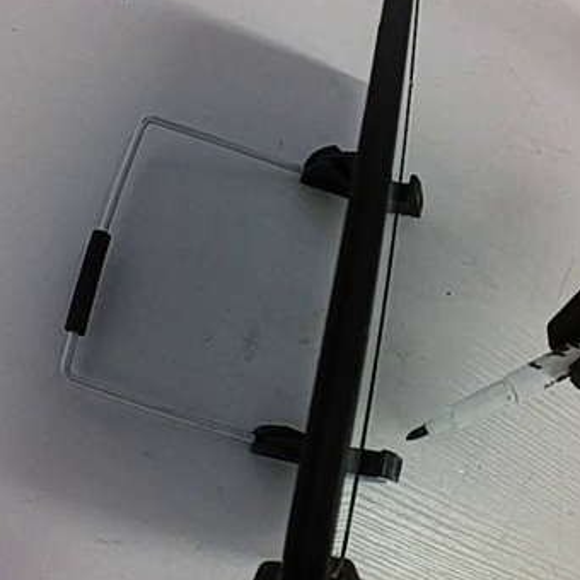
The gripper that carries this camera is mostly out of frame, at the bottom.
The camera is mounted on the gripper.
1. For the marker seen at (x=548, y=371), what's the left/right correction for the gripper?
Roughly 0.072 meters to the right for the marker seen at (x=548, y=371).
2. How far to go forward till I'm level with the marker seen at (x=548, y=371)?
Something like 0.076 meters.
